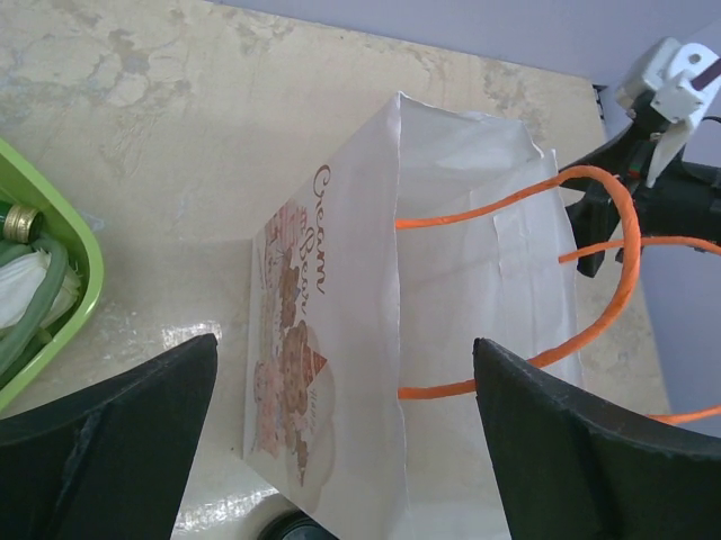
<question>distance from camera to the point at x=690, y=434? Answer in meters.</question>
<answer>0.07 m</answer>
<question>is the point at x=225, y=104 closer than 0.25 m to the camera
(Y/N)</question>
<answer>N</answer>
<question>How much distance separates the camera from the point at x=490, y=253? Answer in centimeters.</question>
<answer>29 cm</answer>
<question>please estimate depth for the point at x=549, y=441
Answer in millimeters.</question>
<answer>88 mm</answer>
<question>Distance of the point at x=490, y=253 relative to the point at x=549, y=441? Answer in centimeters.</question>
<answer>22 cm</answer>
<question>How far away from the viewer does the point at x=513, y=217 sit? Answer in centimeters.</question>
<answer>28 cm</answer>
